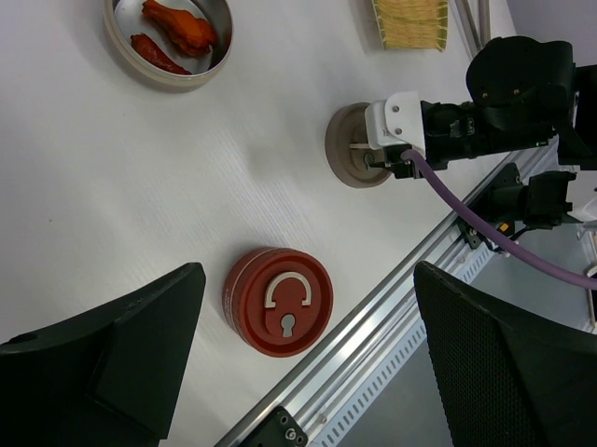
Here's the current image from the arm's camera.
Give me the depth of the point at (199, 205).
approx. 39.9cm

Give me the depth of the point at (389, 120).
approx. 31.8cm

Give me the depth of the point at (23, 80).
approx. 31.6cm

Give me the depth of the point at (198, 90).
approx. 39.4cm

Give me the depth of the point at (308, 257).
approx. 40.2cm

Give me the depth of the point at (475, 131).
approx. 35.2cm

